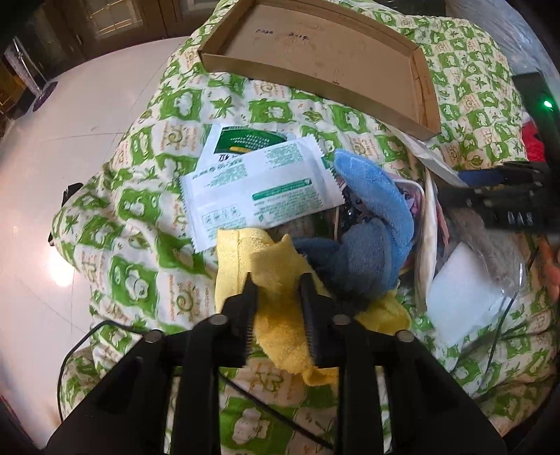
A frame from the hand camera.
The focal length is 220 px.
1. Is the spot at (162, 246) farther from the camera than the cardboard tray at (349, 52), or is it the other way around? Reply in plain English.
Out of the spot at (162, 246) and the cardboard tray at (349, 52), the one further from the camera is the cardboard tray at (349, 52).
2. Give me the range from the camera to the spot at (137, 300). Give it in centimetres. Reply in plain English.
Seen from the camera, the spot at (137, 300) lies at a depth of 13.0 centimetres.
